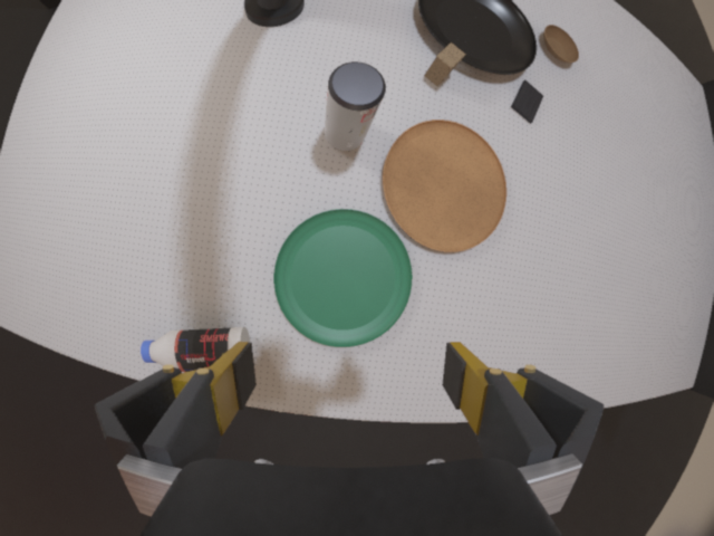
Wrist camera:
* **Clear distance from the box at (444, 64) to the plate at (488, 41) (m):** 0.01
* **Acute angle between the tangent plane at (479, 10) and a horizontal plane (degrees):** 0
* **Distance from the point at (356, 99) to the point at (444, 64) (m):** 0.18
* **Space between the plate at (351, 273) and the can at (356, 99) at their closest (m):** 0.07
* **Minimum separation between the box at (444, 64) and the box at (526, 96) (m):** 0.11
